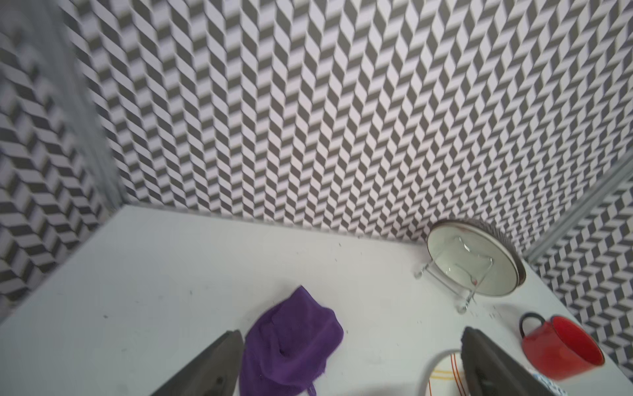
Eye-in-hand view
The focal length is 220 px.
From the viewpoint of this photo, the surface at x=556, y=349 is 40.2 cm away.
From the surface at x=424, y=51 to the surface at x=226, y=290 it is 52.3 cm.
The surface at x=473, y=124 has a depth from the camera of 45.9 cm.
By my estimate, the surface at x=226, y=290 is 40.4 cm from the camera.
The surface at x=424, y=51 has a depth from the camera of 37.4 cm.
